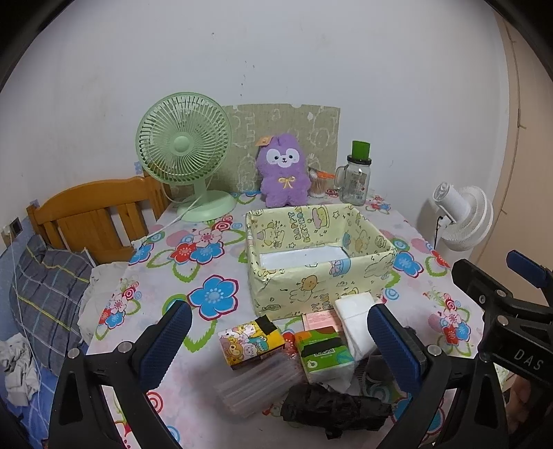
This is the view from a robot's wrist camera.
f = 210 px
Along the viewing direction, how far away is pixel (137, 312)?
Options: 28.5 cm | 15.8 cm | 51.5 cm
28.5 cm
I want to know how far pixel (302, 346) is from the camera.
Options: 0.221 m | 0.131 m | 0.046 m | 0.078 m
0.221 m
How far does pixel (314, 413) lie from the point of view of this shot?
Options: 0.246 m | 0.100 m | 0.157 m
0.157 m
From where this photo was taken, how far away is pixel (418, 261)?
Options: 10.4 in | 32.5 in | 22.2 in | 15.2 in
15.2 in
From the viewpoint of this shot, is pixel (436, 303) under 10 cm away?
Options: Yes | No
No
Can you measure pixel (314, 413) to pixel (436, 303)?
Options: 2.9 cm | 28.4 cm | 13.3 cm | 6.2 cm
28.4 cm
